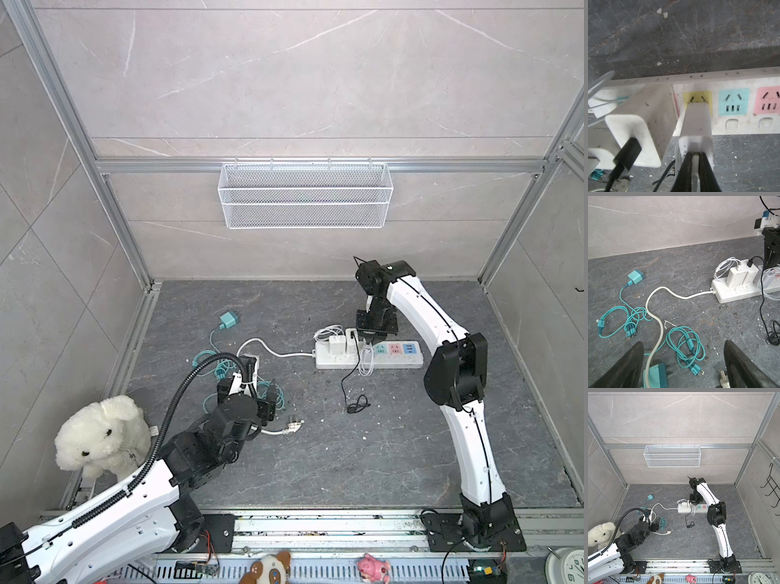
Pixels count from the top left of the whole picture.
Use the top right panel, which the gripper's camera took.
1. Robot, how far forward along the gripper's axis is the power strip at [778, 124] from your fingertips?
4.6 centimetres
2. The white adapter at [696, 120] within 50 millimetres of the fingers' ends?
yes
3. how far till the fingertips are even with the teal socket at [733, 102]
4.8 centimetres
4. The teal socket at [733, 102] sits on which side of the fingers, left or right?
right
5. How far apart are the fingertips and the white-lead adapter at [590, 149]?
8.4 centimetres
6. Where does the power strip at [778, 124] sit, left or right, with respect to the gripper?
right
